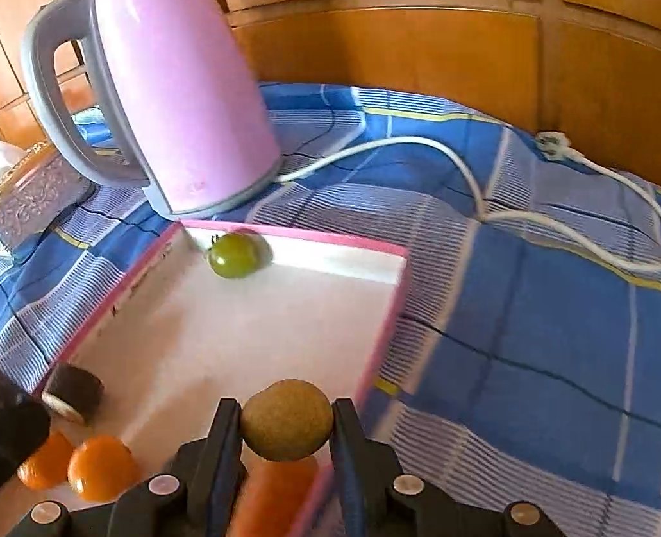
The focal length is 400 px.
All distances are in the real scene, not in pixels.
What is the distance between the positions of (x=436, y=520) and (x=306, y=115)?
0.460 metres

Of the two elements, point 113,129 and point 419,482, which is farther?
point 113,129

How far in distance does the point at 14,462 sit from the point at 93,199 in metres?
0.461

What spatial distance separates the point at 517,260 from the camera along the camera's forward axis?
0.241 meters

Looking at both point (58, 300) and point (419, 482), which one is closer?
point (419, 482)

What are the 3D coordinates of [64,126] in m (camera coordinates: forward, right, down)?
(0.234, -0.195, -0.113)

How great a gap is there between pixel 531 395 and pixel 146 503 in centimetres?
19.4

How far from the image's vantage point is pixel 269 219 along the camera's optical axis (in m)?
0.312

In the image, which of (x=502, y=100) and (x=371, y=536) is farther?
(x=502, y=100)

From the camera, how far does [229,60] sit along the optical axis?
0.289 metres

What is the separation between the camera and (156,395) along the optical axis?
0.693ft

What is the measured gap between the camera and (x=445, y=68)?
0.368m

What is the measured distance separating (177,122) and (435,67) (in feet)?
0.873

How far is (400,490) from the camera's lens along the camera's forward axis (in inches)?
2.86

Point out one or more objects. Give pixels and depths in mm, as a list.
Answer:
- small tan ball [287, 419]: 100 mm

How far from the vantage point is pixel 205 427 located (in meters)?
0.193

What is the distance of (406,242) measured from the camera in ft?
0.894

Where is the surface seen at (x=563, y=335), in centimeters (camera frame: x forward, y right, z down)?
(20.8, 14.3, 3.7)
